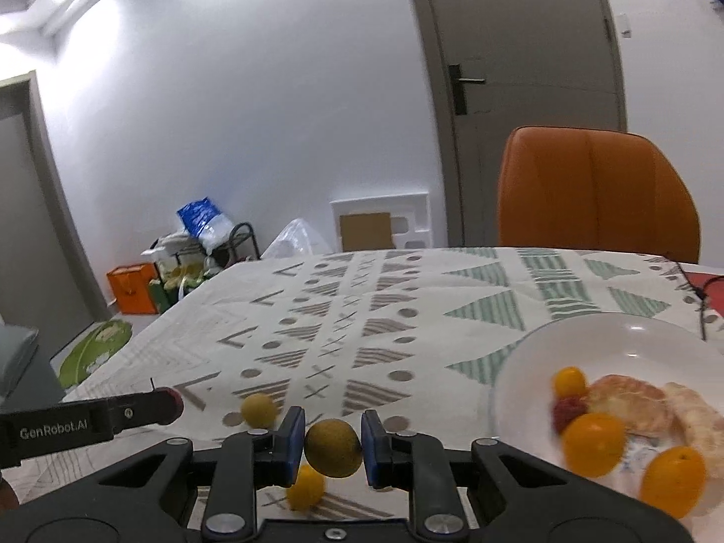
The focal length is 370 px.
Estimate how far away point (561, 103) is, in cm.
113.4
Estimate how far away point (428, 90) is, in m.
1.306
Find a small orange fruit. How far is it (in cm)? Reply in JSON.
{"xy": [595, 440], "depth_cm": 15.6}
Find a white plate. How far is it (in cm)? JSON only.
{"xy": [542, 350], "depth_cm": 22.8}
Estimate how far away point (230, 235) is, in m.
1.761
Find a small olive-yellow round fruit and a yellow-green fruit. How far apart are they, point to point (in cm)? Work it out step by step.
Small olive-yellow round fruit: pixel (260, 411), depth ≈ 25.9 cm
Yellow-green fruit: pixel (331, 447), depth ≈ 11.5 cm
Difference in the image plane ≈ 5.7 cm
Depth difference = 25.9 - 11.5 = 14.4 cm
Total distance = √(difference in the image plane² + depth difference²) = √(5.7² + 14.4²) = 15.5 cm
